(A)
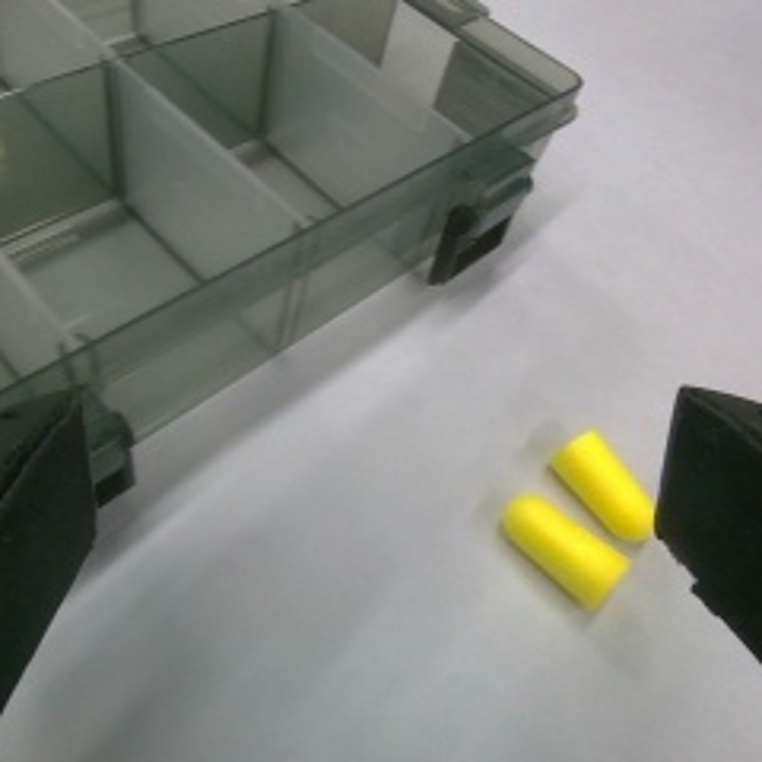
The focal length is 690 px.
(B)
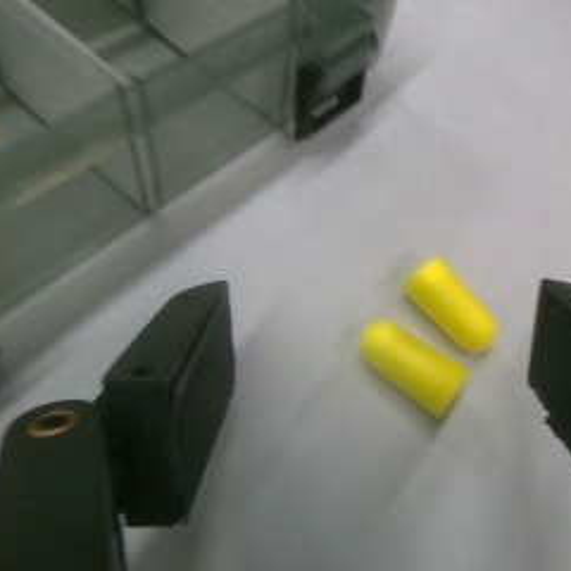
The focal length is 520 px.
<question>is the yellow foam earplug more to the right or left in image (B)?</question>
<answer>Right</answer>
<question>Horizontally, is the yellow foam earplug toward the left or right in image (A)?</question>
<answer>Right</answer>
